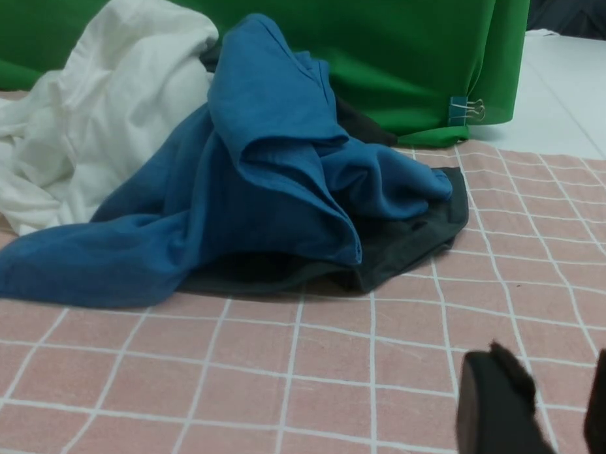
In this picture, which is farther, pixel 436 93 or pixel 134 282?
pixel 436 93

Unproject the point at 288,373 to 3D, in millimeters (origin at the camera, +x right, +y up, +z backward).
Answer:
(-8, -86, -346)

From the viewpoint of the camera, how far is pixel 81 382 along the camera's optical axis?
0.333 metres

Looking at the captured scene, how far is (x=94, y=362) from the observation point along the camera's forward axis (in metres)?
0.346

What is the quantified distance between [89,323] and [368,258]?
0.196 meters

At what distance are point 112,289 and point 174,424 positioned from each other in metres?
0.110

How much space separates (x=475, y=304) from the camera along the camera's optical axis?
1.349 feet

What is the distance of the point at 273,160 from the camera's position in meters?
0.380

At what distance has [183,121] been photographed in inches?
16.70

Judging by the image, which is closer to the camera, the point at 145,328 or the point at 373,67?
the point at 145,328

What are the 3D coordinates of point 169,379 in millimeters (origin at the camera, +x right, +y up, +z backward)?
(-75, -86, -338)

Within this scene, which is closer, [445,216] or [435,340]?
[435,340]

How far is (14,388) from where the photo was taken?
32.7 centimetres

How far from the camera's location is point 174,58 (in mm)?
464

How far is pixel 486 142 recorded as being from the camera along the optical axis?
67.7 centimetres

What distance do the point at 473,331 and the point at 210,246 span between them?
18.6 centimetres

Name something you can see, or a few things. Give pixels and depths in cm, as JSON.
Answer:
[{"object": "binder clip", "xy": [465, 111], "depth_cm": 65.7}]

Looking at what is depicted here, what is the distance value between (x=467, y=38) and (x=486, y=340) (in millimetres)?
361
